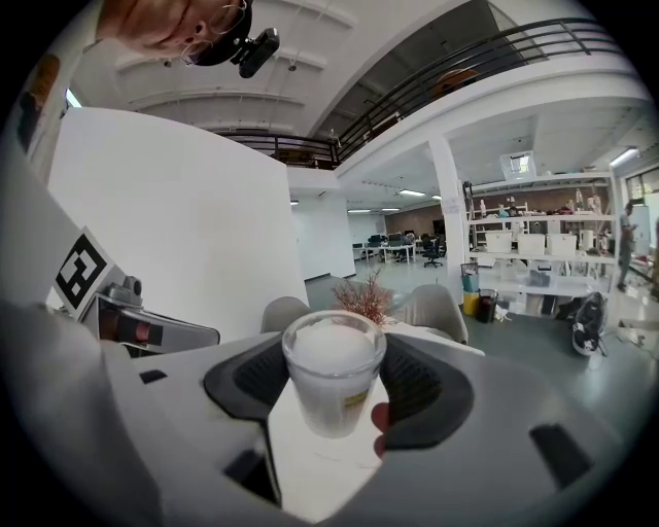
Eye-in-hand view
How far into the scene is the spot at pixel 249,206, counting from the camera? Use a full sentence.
The camera is separated from the spot at pixel 249,206 by 115.3 cm.
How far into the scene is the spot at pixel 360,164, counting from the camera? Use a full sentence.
The camera is separated from the spot at pixel 360,164 by 280.2 cm.
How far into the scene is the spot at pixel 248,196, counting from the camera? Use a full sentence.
The camera is separated from the spot at pixel 248,196 by 114.7 cm.
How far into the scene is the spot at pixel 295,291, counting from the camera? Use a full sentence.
The camera is separated from the spot at pixel 295,291 by 146.5 cm.
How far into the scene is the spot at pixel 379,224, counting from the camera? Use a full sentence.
The camera is separated from the spot at pixel 379,224 by 577.3 cm.
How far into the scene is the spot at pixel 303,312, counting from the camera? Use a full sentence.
The camera is separated from the spot at pixel 303,312 by 103.4 cm.
